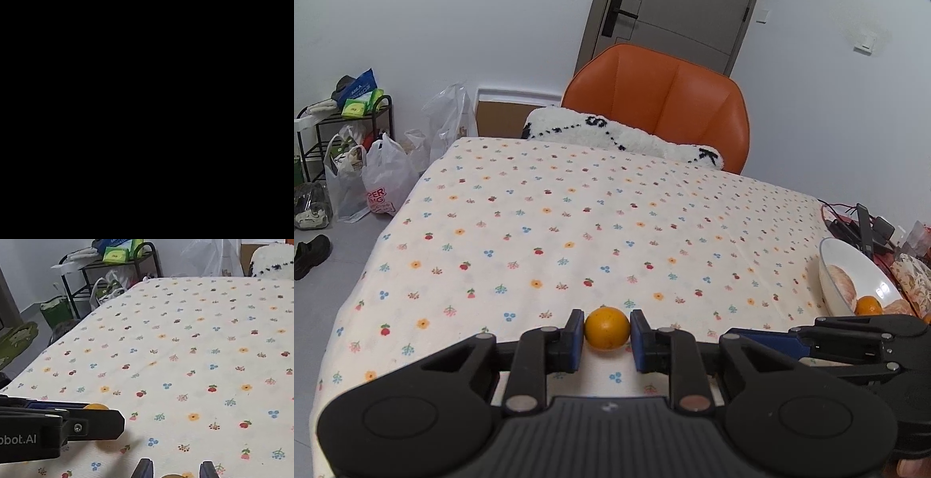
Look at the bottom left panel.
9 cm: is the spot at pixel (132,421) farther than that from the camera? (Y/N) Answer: Y
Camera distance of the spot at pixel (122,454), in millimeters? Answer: 202 mm
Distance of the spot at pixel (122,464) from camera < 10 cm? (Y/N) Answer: N
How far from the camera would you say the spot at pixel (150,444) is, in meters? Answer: 0.203 m
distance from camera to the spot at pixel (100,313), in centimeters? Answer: 40.8 cm
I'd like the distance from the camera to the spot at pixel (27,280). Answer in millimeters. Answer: 2539 mm
